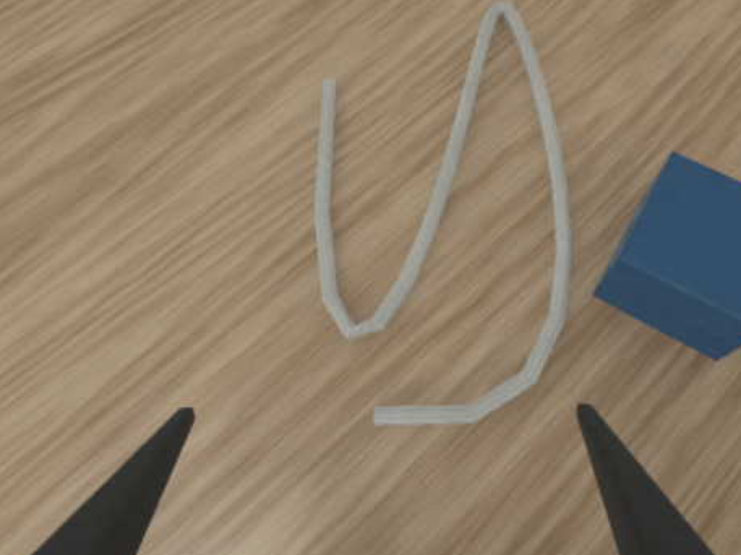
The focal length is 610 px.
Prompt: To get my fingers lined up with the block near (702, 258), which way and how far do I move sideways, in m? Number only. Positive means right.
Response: 0.101

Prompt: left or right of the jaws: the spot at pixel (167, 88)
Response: left

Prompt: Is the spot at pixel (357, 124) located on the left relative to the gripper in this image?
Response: Yes.

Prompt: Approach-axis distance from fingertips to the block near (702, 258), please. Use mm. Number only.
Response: 67

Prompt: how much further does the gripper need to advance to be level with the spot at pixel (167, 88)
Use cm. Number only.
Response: 17.1

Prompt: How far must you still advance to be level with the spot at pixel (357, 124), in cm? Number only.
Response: 15.4

